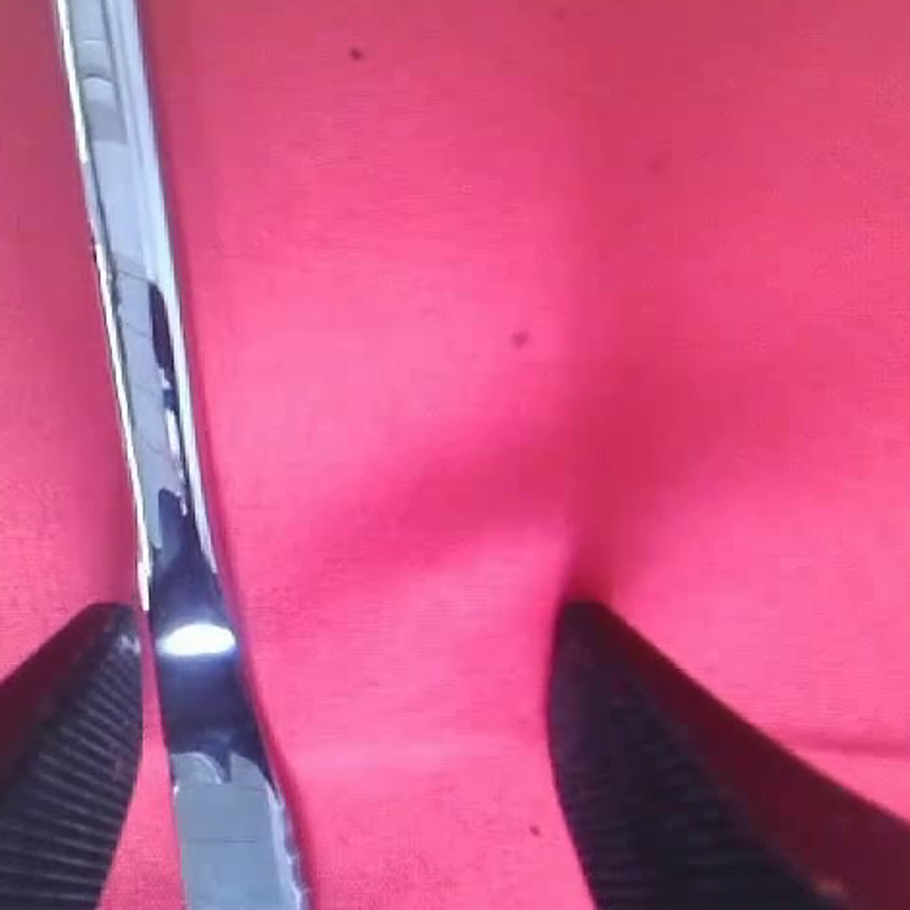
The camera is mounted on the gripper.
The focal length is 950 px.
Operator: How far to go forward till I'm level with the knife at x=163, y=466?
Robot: About 0.9 cm
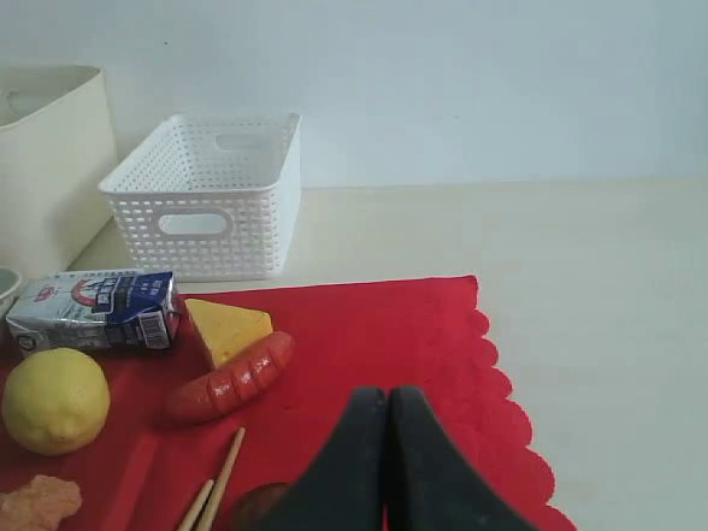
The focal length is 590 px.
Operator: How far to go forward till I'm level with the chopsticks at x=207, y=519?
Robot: About 14.5 cm
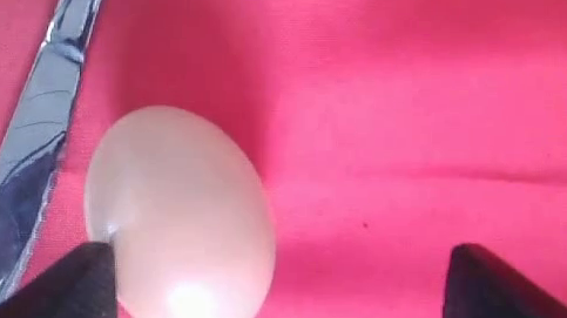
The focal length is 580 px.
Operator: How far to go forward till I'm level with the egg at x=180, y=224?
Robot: About 1.1 cm
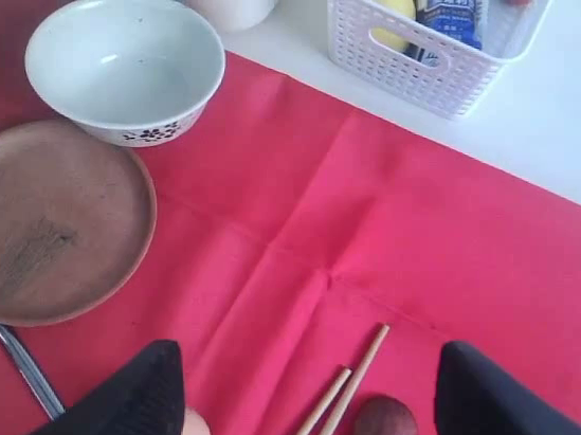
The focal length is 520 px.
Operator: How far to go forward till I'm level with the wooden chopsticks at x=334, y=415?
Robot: About 17.3 cm
